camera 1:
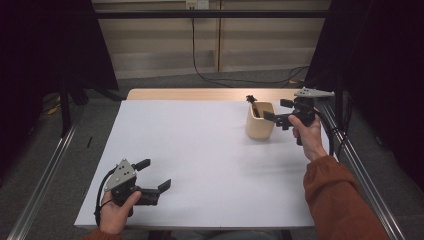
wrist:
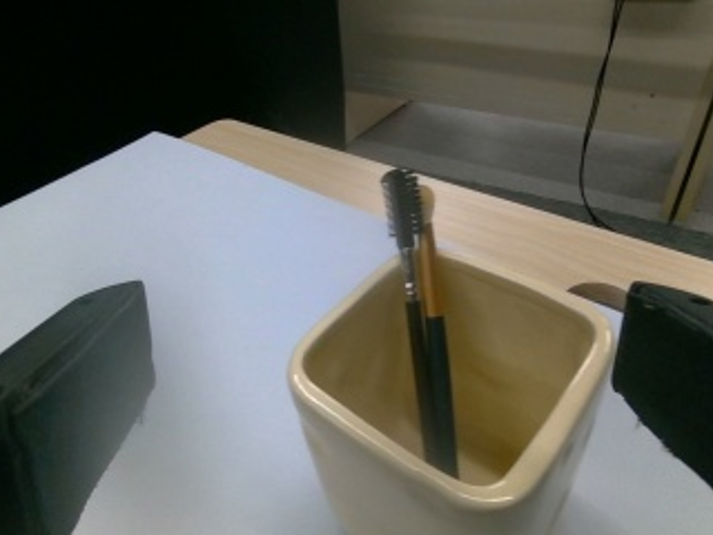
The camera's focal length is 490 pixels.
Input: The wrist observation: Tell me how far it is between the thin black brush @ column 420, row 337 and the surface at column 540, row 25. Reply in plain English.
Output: The straight-line distance between the thin black brush @ column 420, row 337 and the surface at column 540, row 25 is 131.5 centimeters.
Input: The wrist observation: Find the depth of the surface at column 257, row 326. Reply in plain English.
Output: The estimated depth of the surface at column 257, row 326 from the camera is 32.3 centimeters.
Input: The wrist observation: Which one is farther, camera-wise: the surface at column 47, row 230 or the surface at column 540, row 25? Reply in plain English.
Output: Of the surface at column 47, row 230 and the surface at column 540, row 25, the one farther from the camera is the surface at column 540, row 25.
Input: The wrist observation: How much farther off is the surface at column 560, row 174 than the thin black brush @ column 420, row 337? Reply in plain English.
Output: The depth offset of the surface at column 560, row 174 relative to the thin black brush @ column 420, row 337 is 138.2 centimeters.
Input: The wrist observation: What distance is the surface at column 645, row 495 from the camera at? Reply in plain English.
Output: In camera coordinates, the surface at column 645, row 495 has a depth of 21.5 centimeters.
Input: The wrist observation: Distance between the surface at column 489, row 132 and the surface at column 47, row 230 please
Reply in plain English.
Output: The estimated distance from the surface at column 47, row 230 to the surface at column 489, row 132 is 165.4 centimeters.
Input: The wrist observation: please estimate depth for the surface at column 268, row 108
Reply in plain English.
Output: From where the picture was taken, the surface at column 268, row 108 is about 117.2 centimeters away.
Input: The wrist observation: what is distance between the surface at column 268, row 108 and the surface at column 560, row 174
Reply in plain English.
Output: The estimated distance from the surface at column 560, row 174 to the surface at column 268, row 108 is 95.5 centimeters.
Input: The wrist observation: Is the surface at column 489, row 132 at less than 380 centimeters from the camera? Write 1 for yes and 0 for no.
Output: 1
